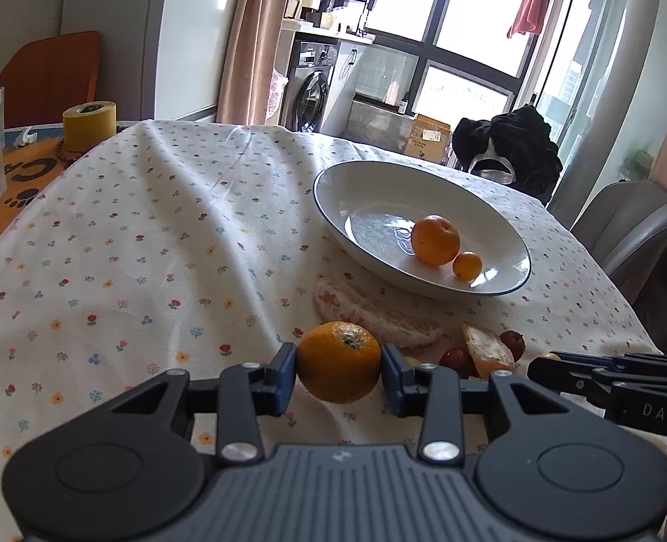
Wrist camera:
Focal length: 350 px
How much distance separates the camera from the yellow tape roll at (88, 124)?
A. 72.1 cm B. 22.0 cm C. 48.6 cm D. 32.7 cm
D.
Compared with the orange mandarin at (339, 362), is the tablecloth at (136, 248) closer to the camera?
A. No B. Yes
A.
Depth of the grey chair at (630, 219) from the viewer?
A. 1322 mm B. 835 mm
B.
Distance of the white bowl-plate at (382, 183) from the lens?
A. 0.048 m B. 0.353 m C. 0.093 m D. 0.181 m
B.
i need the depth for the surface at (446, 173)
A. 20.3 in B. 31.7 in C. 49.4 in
A.
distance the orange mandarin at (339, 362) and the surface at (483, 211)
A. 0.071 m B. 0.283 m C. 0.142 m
B.
